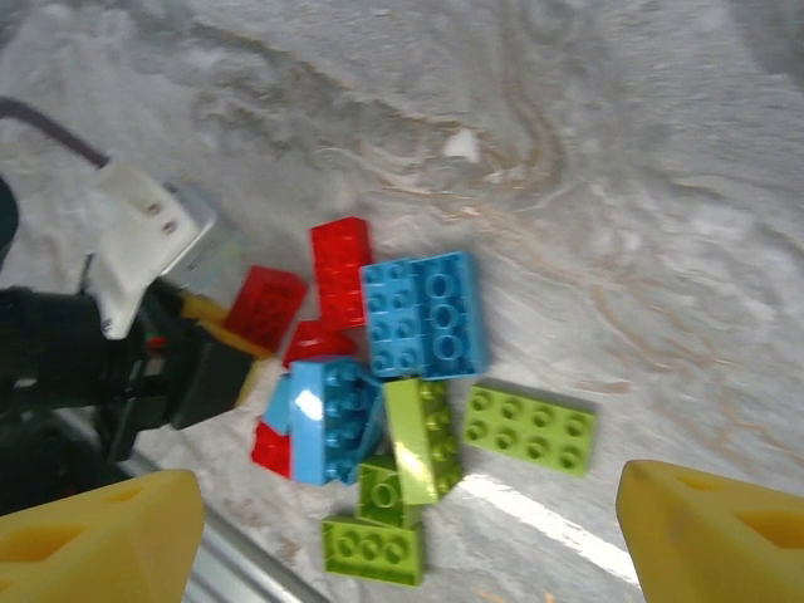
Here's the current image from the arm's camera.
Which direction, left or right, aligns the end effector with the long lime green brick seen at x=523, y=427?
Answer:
right
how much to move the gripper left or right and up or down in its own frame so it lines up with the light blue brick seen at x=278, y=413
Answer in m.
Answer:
0.075 m to the left, then 0.112 m down
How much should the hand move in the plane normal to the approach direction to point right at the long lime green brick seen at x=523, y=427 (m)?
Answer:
0.060 m to the right, then 0.091 m down
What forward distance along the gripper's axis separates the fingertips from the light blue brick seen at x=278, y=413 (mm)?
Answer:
166 mm
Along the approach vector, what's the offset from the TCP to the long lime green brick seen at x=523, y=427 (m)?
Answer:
0.128 m
